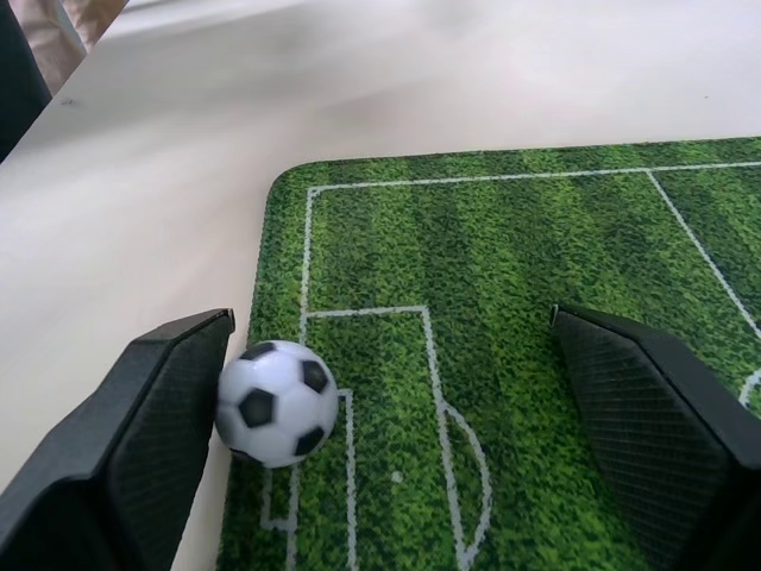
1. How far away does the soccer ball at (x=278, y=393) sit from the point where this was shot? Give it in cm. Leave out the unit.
8.3
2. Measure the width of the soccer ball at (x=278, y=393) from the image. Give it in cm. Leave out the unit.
2.2
